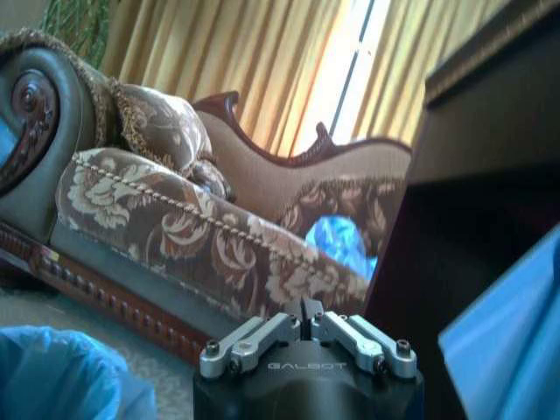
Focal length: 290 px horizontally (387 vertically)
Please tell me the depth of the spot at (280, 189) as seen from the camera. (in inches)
67.3
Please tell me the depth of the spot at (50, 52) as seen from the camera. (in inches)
35.0
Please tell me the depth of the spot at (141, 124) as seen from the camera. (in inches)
38.6
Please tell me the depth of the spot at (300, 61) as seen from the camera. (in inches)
92.4
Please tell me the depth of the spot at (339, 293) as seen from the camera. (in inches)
32.8
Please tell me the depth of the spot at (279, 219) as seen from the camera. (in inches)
57.7
